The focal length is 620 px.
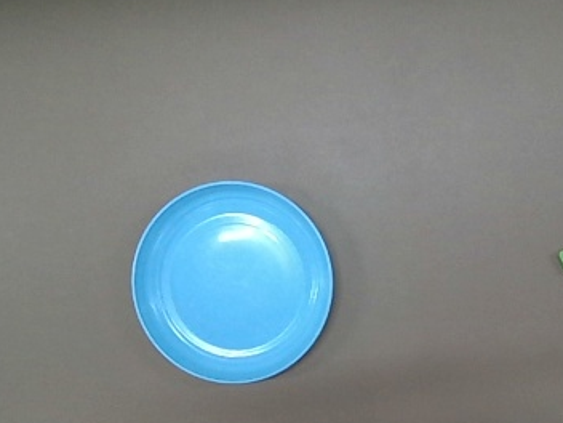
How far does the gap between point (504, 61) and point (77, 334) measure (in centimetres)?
51.1

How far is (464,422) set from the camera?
59.4 cm

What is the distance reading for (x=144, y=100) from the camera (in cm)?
65.2

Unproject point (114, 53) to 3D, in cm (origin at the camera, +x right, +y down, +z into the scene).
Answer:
(-16.7, -15.7, 65.9)

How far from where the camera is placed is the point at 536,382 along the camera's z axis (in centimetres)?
58.7

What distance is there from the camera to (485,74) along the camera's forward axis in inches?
23.99

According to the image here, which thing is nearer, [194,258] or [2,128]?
[194,258]

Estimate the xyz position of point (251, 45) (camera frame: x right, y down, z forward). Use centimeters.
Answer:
(-2.8, -16.3, 64.1)

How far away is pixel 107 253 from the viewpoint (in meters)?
0.650

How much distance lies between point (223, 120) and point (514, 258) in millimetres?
322

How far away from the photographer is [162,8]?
654 millimetres

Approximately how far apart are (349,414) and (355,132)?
0.929 feet

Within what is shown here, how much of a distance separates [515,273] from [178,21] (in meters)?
0.420

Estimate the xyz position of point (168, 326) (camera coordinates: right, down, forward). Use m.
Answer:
(-0.112, 0.116, 0.625)

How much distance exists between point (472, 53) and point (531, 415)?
36.4 cm

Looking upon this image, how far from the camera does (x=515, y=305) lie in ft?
1.949

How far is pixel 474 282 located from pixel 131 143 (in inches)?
14.66

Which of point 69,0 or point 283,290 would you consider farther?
point 69,0

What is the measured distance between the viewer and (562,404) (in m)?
0.583

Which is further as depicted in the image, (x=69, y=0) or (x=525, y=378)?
(x=69, y=0)

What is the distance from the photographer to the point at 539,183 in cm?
59.7
